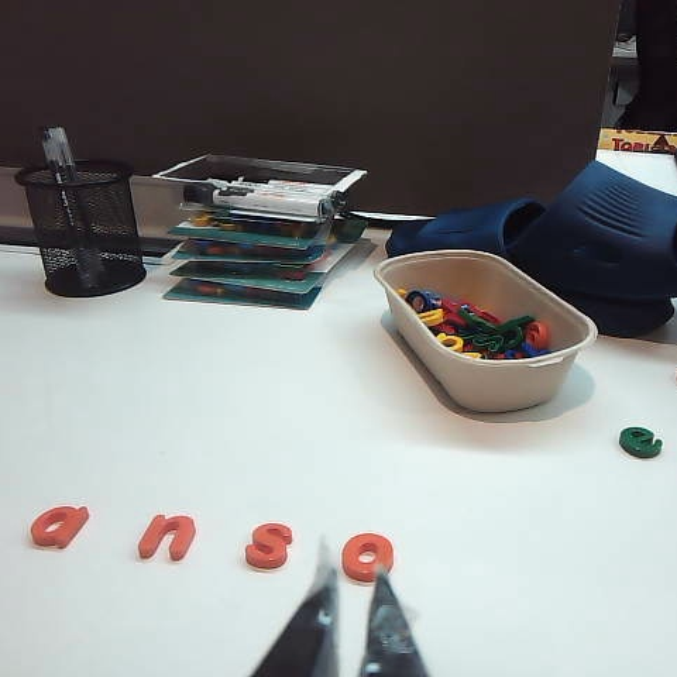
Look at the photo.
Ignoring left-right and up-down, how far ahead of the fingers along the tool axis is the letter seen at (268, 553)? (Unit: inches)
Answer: About 5.6 inches along the axis.
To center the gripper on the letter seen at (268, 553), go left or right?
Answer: Left, that's it.
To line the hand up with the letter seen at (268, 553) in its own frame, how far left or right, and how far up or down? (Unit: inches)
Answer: It's 2.5 inches to the left and 6.5 inches down in the gripper's frame.
